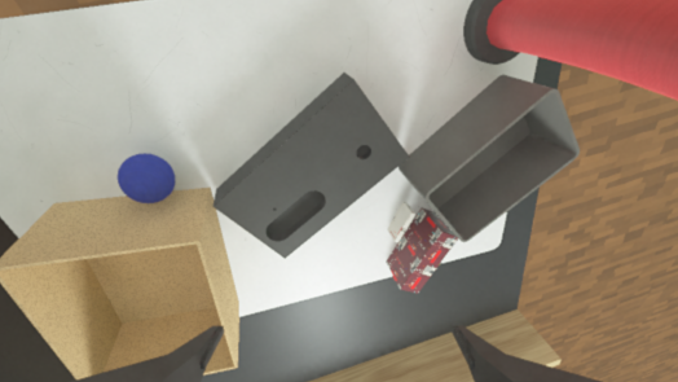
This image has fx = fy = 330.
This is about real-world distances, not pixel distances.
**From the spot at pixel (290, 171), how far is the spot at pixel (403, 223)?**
20 cm

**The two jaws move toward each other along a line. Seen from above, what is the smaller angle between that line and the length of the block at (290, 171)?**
39°

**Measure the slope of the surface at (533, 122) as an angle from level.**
89°

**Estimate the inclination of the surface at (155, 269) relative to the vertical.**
90°

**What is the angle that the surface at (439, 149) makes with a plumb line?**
0°

